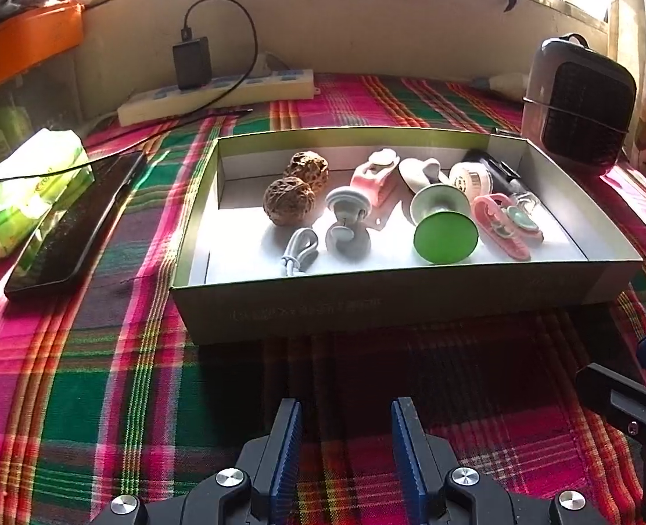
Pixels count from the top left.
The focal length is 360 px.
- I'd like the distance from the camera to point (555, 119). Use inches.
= 10.5
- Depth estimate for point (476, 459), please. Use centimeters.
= 11.0
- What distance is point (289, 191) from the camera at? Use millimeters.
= 195
